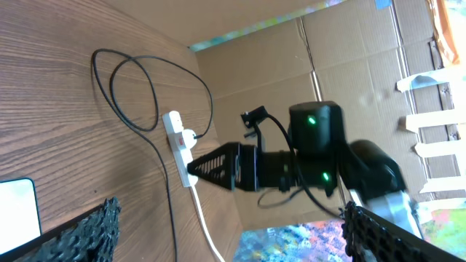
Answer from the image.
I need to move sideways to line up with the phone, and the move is 0.24 meters to the left.
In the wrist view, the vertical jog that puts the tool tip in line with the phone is 0.13 meters down.
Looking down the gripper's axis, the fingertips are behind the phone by 0.12 meters.
